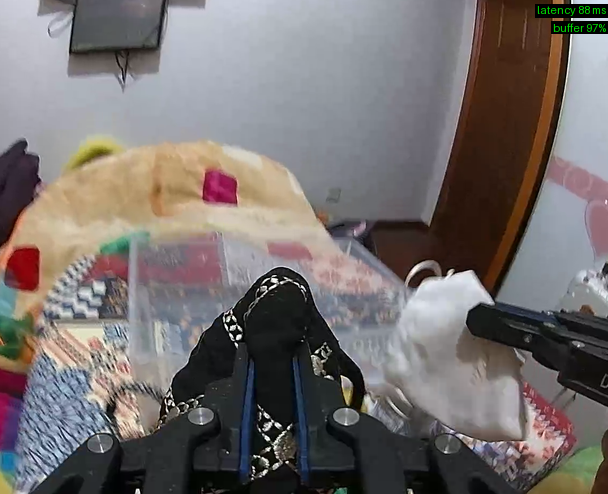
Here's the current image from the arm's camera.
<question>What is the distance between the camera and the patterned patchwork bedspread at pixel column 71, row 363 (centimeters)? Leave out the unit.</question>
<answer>21.7</answer>
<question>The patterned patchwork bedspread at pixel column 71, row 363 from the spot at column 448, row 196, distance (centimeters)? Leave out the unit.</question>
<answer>236.0</answer>
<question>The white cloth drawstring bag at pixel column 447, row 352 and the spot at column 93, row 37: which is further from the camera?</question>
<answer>spot at column 93, row 37</answer>
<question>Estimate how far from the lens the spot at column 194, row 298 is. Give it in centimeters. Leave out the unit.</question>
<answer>35.5</answer>
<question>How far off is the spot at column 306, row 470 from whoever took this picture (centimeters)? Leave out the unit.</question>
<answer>6.0</answer>
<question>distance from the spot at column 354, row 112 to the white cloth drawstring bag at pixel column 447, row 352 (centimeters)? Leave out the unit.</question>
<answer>179.1</answer>
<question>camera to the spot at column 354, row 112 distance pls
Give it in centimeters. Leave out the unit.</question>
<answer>174.5</answer>
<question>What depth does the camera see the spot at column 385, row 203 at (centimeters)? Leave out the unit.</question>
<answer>218.2</answer>
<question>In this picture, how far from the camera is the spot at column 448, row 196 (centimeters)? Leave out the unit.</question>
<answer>217.5</answer>
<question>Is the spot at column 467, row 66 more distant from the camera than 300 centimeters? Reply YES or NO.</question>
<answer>NO</answer>
